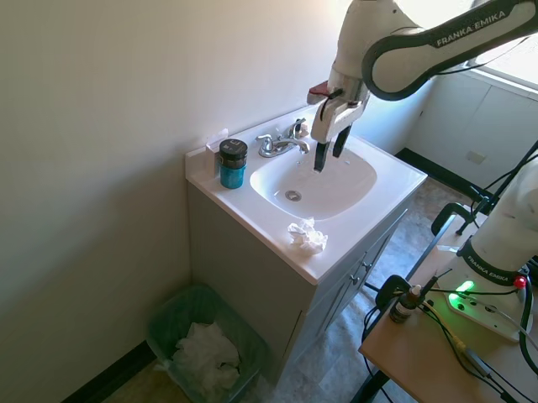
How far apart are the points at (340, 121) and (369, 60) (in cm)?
17.0
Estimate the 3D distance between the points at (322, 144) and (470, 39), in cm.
32.7
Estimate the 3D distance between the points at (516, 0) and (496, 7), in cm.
2.2
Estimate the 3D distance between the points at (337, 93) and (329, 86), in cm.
3.7
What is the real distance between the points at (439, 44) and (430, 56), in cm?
1.8
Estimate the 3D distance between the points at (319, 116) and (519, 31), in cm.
32.5
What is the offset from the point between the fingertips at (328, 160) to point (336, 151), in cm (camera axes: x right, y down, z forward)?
2.5, -2.6, 1.9
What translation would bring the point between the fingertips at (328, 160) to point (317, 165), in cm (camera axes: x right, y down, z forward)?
-3.2, 1.6, -3.4
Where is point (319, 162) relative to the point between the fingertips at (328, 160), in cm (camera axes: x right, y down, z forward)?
-3.0, 0.9, -4.5
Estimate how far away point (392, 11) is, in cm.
57.1
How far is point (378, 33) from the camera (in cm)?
58.6
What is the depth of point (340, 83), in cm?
65.2
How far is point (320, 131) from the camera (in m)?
0.67
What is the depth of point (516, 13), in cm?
43.7
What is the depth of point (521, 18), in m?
0.44
